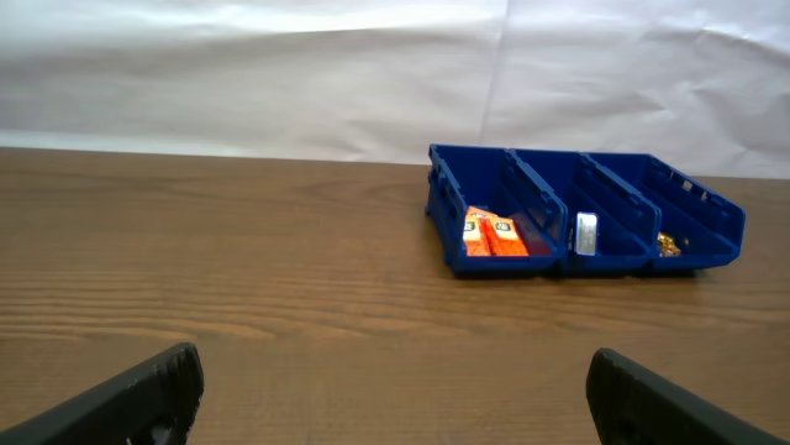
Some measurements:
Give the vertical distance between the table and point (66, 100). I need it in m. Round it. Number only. 0.07
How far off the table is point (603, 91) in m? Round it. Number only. 0.13
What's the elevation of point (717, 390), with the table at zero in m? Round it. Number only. 0.00
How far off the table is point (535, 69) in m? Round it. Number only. 0.15
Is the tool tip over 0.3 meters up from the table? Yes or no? No
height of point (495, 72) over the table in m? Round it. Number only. 0.14
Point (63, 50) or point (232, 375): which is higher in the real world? point (63, 50)
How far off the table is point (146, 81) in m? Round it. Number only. 0.10
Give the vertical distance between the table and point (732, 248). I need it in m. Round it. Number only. 0.04
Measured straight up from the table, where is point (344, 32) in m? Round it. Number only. 0.18
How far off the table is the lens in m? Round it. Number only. 0.24
